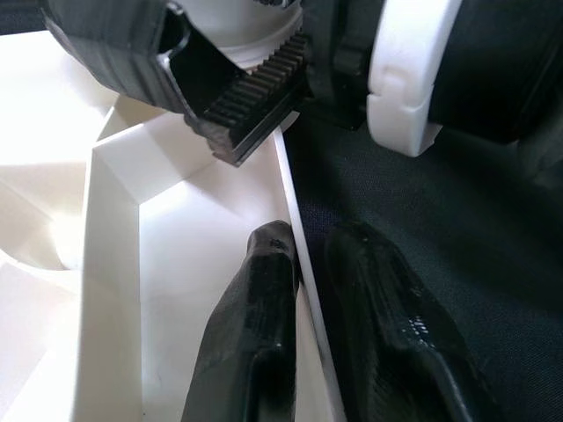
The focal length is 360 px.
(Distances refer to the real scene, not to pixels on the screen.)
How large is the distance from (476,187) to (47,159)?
16.6 cm

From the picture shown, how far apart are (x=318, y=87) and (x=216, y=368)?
59 mm

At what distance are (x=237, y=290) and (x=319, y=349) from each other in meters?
0.022

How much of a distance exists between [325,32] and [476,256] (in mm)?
101

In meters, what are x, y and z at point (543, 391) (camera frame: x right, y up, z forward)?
(0.079, -0.055, 0.109)

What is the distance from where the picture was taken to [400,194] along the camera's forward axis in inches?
5.68

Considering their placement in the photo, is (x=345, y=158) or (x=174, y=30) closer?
(x=174, y=30)

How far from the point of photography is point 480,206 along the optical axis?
14.0 cm

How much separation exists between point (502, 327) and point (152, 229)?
0.433ft

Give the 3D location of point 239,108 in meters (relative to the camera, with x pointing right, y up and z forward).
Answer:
(-0.009, 0.022, 0.076)

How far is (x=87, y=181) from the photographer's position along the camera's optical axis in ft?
0.370

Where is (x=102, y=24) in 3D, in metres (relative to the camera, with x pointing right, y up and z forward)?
(-0.032, 0.033, 0.062)

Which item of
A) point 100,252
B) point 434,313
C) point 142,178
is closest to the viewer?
point 434,313

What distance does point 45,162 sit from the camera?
0.130 metres

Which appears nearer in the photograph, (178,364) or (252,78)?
(252,78)

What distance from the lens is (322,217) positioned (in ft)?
0.466

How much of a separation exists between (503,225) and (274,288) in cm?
11.0

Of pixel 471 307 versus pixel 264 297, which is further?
pixel 471 307

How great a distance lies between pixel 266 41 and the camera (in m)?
0.104

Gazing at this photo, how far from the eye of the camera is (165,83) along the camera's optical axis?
0.067 m

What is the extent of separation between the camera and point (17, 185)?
138 mm

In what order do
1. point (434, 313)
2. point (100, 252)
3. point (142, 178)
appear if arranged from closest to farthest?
point (434, 313) < point (100, 252) < point (142, 178)

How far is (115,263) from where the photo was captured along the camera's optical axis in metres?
0.117
